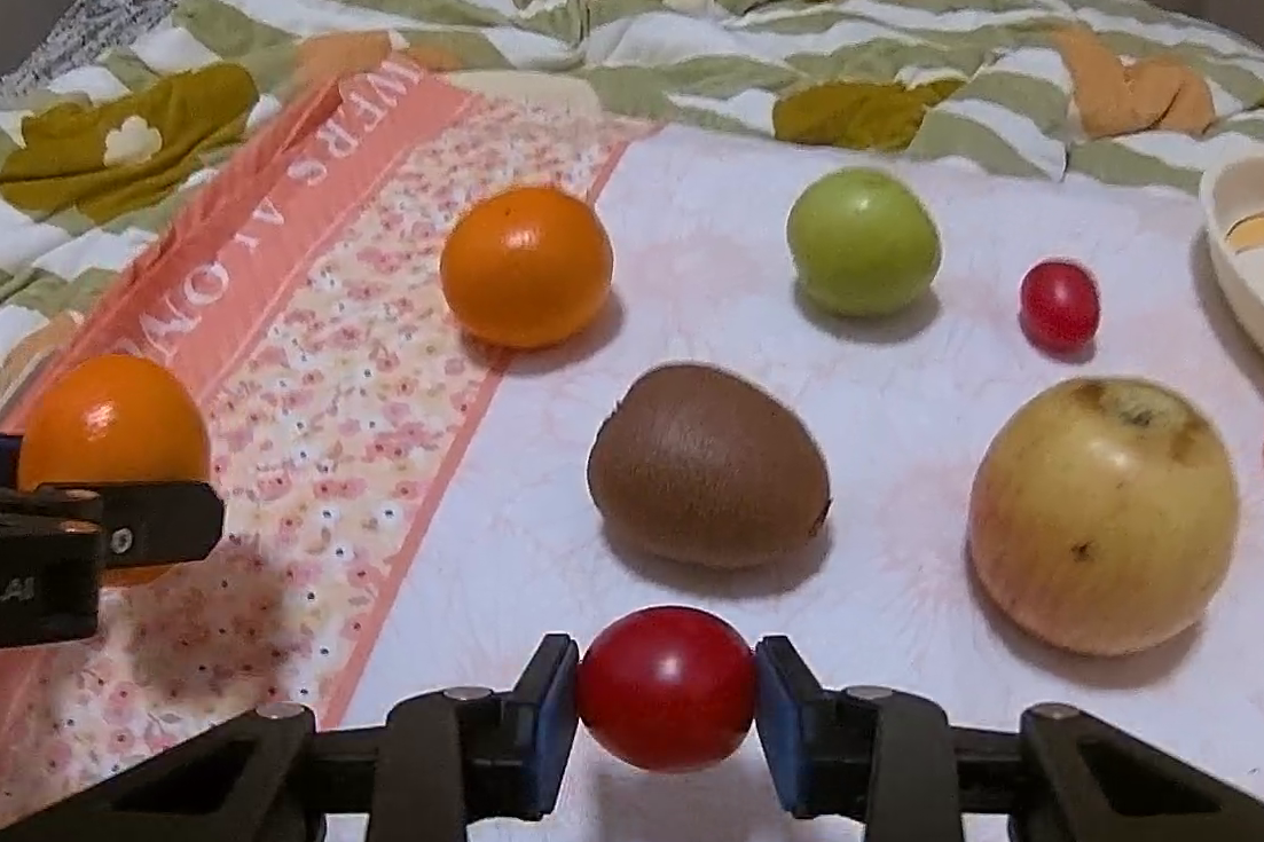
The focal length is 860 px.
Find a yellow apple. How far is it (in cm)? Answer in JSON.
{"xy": [1102, 513], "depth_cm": 17.3}
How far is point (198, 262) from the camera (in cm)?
33.9
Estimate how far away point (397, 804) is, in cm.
7.3
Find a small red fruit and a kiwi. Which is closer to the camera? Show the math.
Small red fruit: pixel (667, 706), depth ≈ 12.7 cm
Kiwi: pixel (707, 465), depth ≈ 21.1 cm
Compare the depths: 12.7 < 21.1
Closer to the camera: small red fruit
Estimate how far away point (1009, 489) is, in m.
0.19
